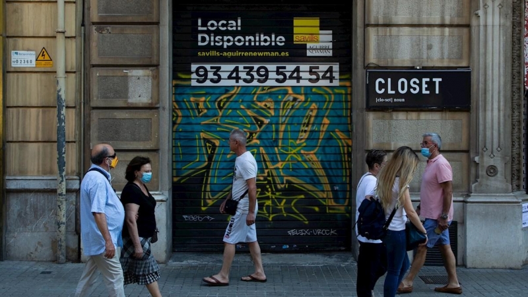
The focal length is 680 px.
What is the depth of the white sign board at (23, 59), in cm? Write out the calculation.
Endpoints: (11, 58), (35, 58)
True size ≈ 34.3 cm
Size in the image = 35 - 11 = 24 px
Depth = focal length * true size / size in the image = 680 * 34.3 / 24 = 971.8 cm
